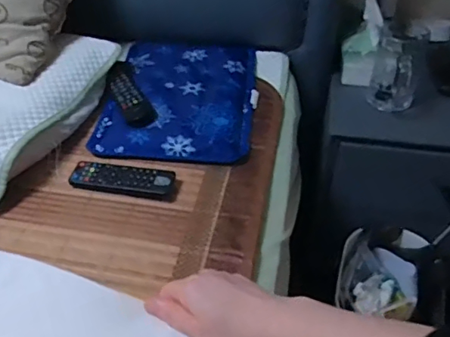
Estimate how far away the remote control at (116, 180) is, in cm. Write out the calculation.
Edge pixels: (71, 173), (176, 187)
Physical size across the line of sight ≈ 15.0 cm
Size in pixels = √((176 - 71)² + (187 - 173)²) = 106 px
Focal length ≈ 530 px
Depth = focal length · physical size / size in pixels = 530 · 15.0 / 106 = 75.0 cm
